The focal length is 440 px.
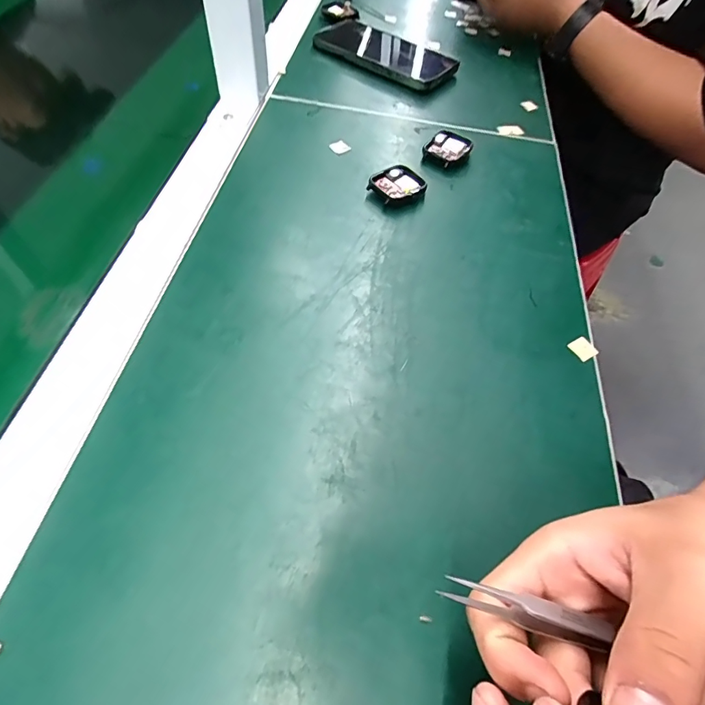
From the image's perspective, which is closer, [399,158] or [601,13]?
[399,158]

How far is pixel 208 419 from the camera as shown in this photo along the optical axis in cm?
25.2

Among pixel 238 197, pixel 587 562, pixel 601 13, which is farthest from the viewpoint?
pixel 601 13

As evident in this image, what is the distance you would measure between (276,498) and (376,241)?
0.208m

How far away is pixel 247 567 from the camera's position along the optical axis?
0.210 m

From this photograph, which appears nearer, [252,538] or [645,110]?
[252,538]

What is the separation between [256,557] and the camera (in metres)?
0.213

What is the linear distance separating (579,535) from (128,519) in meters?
0.206

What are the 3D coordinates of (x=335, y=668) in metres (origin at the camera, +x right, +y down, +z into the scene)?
(-0.008, 0.140, 0.194)

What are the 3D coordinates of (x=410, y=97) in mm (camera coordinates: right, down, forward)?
(63, -277, 474)

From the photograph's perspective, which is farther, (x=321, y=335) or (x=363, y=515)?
(x=321, y=335)

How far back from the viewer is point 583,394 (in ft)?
0.922

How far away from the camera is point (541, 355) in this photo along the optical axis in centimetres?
29.5

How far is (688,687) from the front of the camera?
129 mm

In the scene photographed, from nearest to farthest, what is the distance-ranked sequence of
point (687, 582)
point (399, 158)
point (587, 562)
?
1. point (687, 582)
2. point (587, 562)
3. point (399, 158)

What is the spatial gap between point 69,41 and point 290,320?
4.061 feet

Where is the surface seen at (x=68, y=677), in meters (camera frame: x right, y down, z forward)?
(-0.119, 0.136, 0.182)

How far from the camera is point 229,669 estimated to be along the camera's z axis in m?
0.189

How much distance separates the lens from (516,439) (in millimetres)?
260

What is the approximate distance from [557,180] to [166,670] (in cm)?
46.8

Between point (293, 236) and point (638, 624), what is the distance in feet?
1.000

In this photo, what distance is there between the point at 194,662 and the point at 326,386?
148mm

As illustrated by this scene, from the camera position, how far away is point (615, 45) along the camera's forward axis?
0.536 meters
